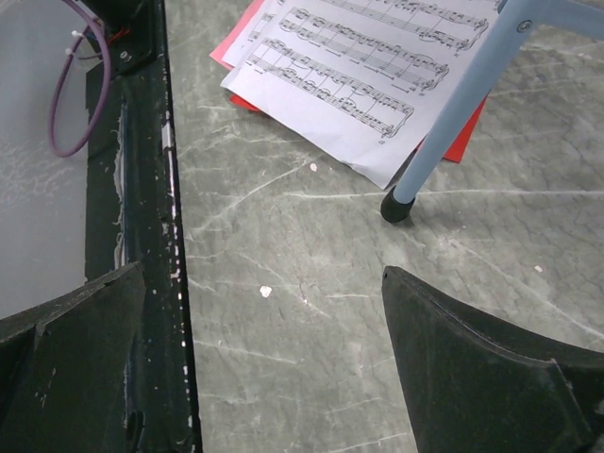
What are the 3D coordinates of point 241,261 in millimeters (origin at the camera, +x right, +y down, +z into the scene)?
(-50, 29, 335)

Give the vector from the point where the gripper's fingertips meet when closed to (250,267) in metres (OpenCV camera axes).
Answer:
(-0.026, 0.015, 0.181)

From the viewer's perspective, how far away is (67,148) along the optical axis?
0.49 meters

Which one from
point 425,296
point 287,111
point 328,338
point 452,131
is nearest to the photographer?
point 425,296

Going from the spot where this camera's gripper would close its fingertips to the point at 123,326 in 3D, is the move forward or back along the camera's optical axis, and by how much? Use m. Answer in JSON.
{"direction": "back", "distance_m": 0.021}

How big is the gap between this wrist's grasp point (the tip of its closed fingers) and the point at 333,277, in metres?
0.16

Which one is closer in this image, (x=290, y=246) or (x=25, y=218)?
(x=290, y=246)

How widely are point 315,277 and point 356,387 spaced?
3.13 inches

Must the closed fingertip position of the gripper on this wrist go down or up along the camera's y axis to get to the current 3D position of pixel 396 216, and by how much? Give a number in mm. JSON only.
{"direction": "up", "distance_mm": 25}

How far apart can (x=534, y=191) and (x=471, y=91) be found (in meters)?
0.12

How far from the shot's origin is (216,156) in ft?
1.26

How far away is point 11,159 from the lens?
536 millimetres

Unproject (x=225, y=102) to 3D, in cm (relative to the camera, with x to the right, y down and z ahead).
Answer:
(-7.7, -12.4, 40.3)

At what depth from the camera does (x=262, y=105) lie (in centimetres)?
36.5

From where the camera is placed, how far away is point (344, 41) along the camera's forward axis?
0.36m

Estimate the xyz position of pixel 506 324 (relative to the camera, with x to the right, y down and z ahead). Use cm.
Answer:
(4.5, 2.2, 9.4)

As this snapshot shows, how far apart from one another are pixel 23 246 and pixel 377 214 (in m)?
0.42

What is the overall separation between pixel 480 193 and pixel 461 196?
12mm

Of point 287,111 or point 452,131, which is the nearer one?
point 452,131

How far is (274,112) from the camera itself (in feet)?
1.17

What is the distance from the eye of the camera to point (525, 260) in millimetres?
255

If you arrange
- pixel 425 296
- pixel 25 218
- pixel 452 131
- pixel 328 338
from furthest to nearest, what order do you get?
pixel 25 218 → pixel 328 338 → pixel 452 131 → pixel 425 296

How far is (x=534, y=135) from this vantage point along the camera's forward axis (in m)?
0.28

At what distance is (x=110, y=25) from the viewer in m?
0.49

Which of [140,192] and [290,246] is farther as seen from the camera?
[140,192]

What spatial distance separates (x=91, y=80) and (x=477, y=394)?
0.57 meters
